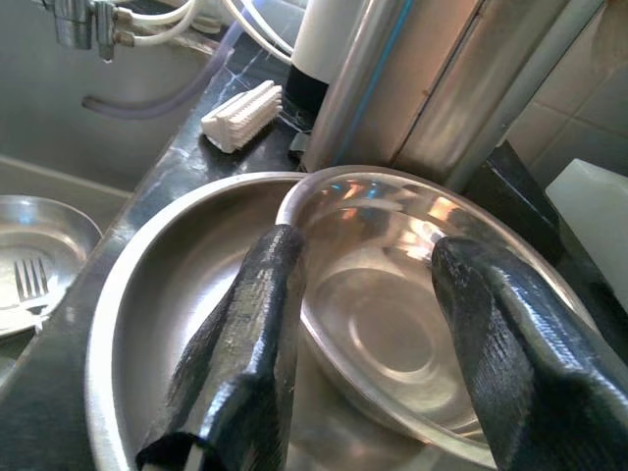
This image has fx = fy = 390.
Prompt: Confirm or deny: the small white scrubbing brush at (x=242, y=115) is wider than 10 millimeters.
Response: yes

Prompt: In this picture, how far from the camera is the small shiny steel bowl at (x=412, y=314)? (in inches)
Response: 7.7 inches

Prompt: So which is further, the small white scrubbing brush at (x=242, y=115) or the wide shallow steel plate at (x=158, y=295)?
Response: the small white scrubbing brush

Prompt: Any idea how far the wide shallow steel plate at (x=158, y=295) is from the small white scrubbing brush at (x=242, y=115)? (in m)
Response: 0.151 meters

